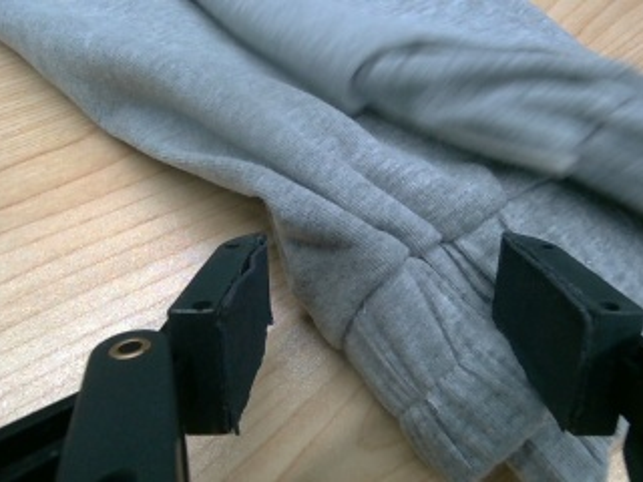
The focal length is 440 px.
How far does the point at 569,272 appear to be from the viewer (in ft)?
0.246

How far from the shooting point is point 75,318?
11.7cm

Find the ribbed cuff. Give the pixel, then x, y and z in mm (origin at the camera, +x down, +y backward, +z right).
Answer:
(424,352), at (23, -90, 22)

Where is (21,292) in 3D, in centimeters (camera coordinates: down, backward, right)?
(1.4, -12.0, -8.0)

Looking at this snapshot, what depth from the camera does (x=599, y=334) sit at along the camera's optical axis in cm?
6.3

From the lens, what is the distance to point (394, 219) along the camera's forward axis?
0.100 m

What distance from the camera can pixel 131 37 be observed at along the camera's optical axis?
0.395ft

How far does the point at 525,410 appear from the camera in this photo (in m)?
0.082

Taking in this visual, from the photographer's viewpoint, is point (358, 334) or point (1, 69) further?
point (1, 69)

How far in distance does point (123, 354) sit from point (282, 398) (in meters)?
0.053

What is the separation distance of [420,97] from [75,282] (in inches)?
4.30

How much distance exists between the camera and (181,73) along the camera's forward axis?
0.111 metres

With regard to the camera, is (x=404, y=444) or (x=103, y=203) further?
(x=103, y=203)

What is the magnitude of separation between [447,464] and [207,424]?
4.7 centimetres

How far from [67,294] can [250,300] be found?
0.223 feet

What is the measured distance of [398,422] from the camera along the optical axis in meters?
0.099

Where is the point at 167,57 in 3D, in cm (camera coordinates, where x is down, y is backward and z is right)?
(-4.7, -11.3, -3.9)

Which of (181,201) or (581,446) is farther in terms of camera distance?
(181,201)
